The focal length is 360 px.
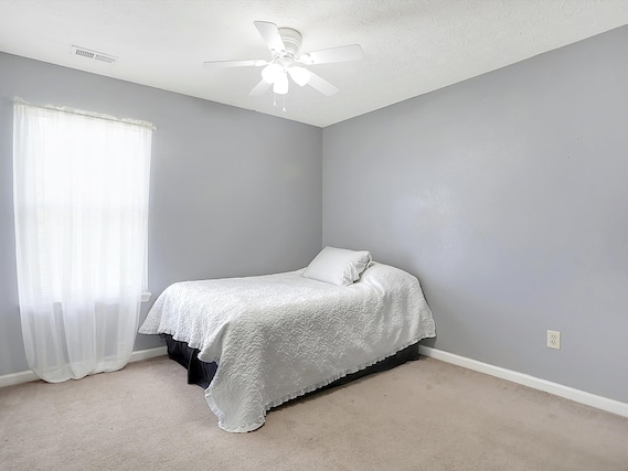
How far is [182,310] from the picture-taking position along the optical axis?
266 cm

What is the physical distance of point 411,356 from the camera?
3.14 meters

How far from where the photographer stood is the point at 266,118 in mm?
3865

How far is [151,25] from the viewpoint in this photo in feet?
7.13

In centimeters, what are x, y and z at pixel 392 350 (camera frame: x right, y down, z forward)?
(62, 91, 291)

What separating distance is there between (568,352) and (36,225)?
3.77m

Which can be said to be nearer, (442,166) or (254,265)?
(442,166)

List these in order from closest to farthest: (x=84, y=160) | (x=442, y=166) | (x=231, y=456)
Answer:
1. (x=231, y=456)
2. (x=84, y=160)
3. (x=442, y=166)

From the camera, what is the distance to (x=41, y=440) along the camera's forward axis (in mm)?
1846

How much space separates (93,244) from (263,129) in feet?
6.54

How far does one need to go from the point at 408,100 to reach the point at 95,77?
106 inches

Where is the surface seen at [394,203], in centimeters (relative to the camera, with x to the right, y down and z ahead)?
(78, -31, 358)

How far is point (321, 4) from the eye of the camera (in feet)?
6.54

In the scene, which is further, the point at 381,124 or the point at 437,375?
the point at 381,124

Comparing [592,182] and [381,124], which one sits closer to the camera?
[592,182]

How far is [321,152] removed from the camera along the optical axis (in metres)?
4.38

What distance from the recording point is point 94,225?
2.75 meters

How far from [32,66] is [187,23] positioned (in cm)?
135

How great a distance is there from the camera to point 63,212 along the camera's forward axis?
2.62 m

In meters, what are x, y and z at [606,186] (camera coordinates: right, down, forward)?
(1.81, -0.30, 2.32)

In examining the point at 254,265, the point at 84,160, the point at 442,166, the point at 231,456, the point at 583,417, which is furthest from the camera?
the point at 254,265

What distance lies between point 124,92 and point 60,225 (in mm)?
1198

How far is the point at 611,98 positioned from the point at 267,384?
108 inches
